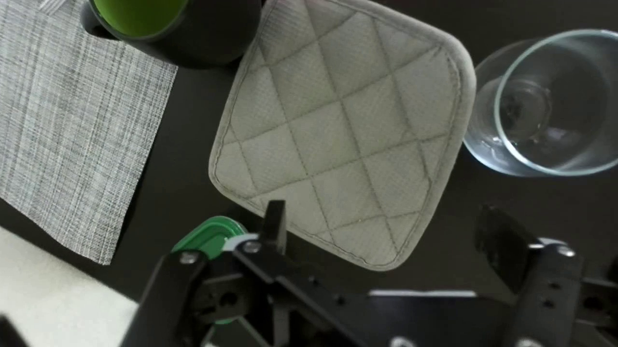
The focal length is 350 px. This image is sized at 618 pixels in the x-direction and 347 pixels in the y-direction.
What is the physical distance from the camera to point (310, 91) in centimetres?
30.9

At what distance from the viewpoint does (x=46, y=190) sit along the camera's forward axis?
420 millimetres

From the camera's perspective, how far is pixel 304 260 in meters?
0.342

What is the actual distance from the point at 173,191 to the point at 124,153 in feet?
0.229

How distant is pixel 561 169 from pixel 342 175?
0.162m

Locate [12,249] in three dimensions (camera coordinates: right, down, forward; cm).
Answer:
(-36.0, 9.0, 42.6)

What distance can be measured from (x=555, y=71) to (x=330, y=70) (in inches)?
6.39

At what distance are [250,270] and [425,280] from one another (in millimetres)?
245

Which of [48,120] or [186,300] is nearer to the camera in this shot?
[186,300]

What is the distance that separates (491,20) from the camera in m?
0.265

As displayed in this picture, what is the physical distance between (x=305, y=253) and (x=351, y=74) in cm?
17.0

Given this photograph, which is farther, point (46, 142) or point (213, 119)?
point (46, 142)

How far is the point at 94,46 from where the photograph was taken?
372 millimetres

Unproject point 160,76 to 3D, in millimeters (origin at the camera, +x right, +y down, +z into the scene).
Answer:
(-152, -99, 356)

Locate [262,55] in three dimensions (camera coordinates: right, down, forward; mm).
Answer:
(-44, -108, 318)

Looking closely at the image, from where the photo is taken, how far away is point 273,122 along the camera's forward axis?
32.4cm

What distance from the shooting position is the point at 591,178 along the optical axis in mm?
262

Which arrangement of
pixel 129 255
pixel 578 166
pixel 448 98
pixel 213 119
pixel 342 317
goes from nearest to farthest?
pixel 342 317, pixel 578 166, pixel 448 98, pixel 213 119, pixel 129 255

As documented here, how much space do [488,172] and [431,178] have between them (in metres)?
0.044

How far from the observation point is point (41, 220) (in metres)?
0.424

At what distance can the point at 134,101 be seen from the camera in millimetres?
369

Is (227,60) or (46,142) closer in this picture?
(227,60)

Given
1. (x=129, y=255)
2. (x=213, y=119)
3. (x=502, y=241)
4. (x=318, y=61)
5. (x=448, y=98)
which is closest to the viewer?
(x=502, y=241)
